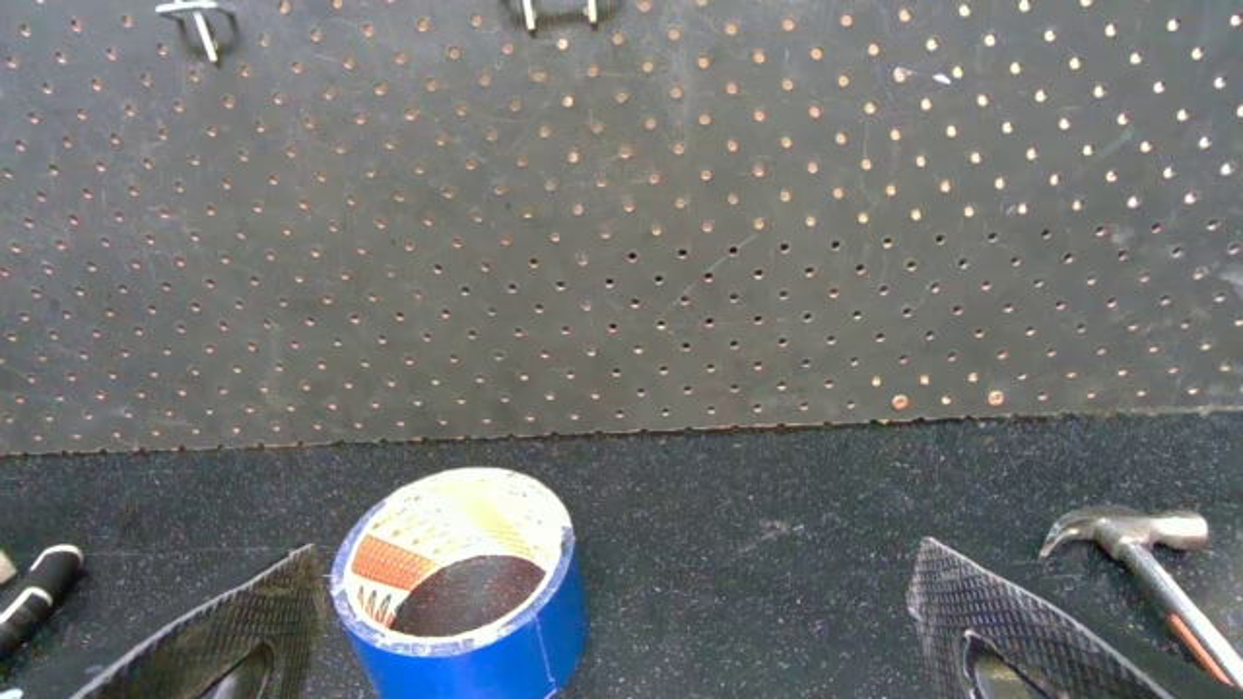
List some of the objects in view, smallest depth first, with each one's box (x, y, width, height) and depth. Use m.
- blue tape roll: [330, 468, 257, 231], 0.229 m
- claw hammer: [1039, 505, 204, 182], 0.268 m
- black pegboard: [0, 0, 1243, 452], 0.333 m

